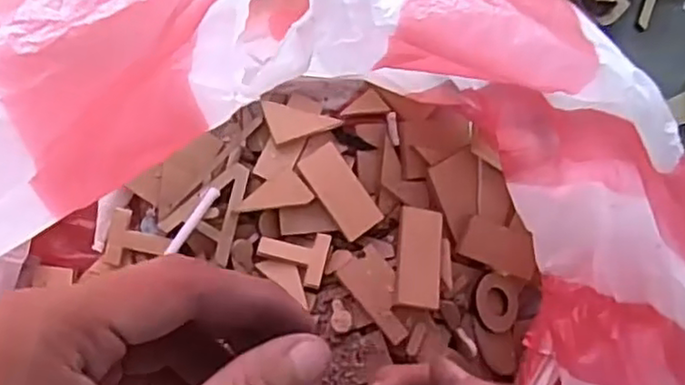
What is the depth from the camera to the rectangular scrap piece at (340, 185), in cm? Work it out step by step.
Opposite edges: (313, 152), (367, 230)
Real size across the view ≈ 4.1 cm
Apparent size = √((367 - 313)² + (230 - 152)²) = 95 px
Focal length ≈ 670 px
Distance = focal length × real size / apparent size = 670 × 4.1 / 95 = 28.9 cm
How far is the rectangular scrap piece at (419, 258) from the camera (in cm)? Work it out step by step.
Opposite edges: (421, 208), (417, 308)
Real size across the view ≈ 4.2 cm
Apparent size = √((421 - 417)² + (308 - 208)²) = 100 px
Distance = focal length × real size / apparent size = 670 × 4.2 / 100 = 28.1 cm
